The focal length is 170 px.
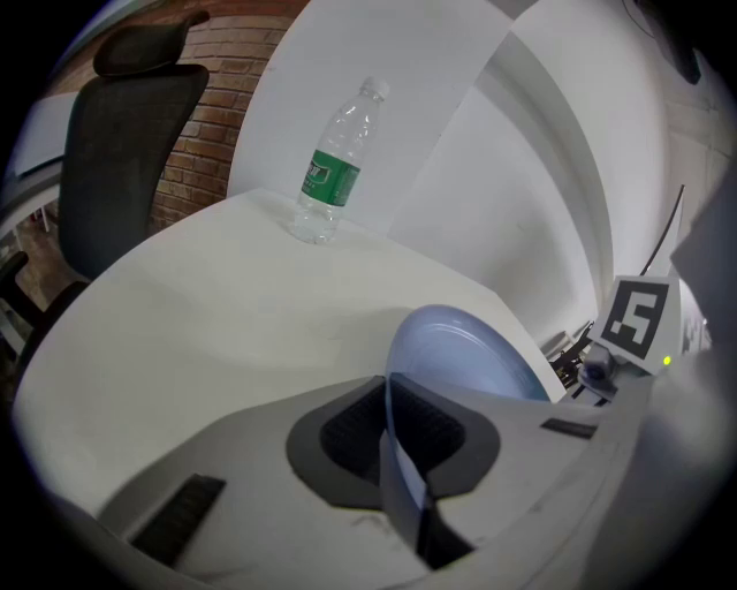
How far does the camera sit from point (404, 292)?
0.873ft

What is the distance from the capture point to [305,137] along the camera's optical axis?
0.270m

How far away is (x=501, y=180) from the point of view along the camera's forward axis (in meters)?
0.510

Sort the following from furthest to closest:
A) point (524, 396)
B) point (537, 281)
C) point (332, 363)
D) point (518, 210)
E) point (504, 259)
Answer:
1. point (537, 281)
2. point (504, 259)
3. point (518, 210)
4. point (524, 396)
5. point (332, 363)

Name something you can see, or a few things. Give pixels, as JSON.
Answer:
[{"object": "office chair", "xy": [126, 138]}, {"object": "water bottle", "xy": [335, 168]}]

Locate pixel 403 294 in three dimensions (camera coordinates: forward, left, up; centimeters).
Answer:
(26.0, -4.1, -0.4)

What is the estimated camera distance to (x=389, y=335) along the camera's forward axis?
0.180 m

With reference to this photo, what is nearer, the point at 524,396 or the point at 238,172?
the point at 524,396

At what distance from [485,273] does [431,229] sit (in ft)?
1.315

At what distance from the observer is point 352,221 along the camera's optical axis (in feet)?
1.298

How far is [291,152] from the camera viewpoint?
28.4 centimetres

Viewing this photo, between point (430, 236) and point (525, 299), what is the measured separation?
89.0cm

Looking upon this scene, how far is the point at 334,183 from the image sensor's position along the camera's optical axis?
0.185m

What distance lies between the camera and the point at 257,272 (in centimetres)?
15.5

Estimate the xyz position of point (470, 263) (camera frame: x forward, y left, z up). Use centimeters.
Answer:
(73.6, -43.4, 13.1)

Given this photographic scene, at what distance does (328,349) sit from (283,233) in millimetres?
191

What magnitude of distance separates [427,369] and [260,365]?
0.462 feet

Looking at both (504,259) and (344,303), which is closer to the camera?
(344,303)
